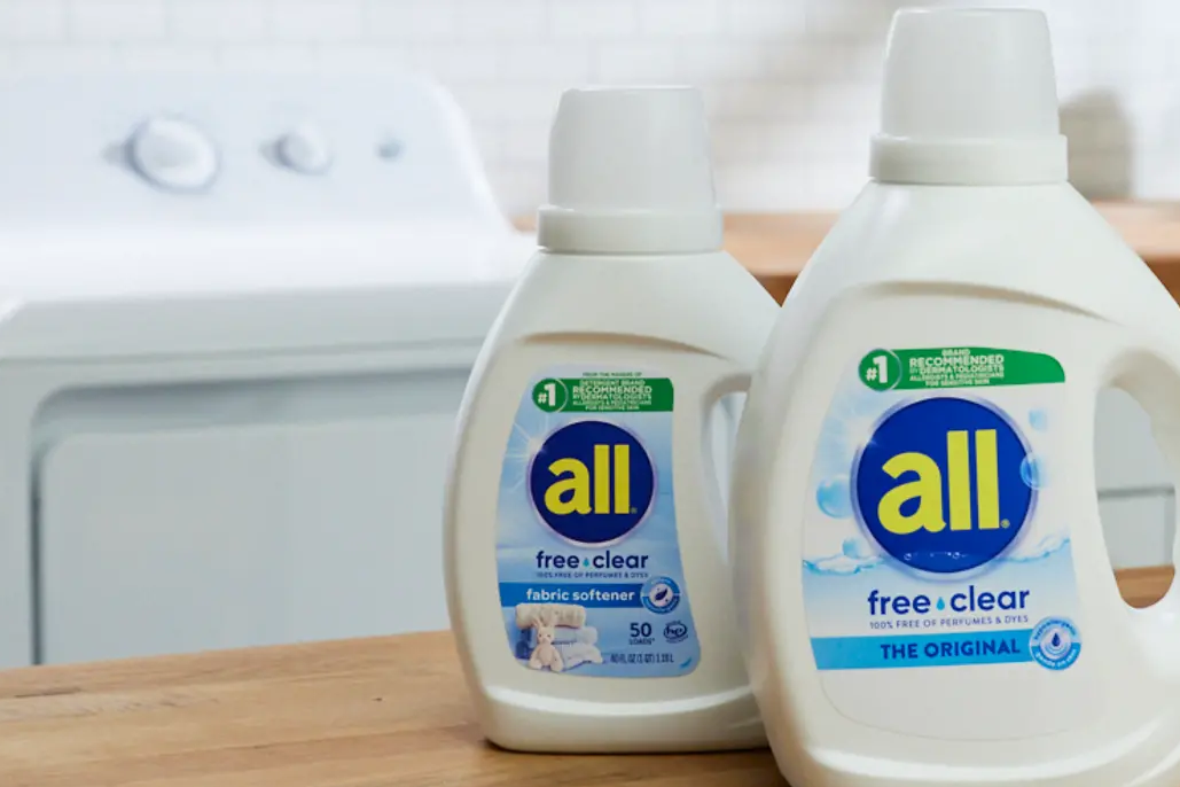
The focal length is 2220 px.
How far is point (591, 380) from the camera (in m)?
0.664
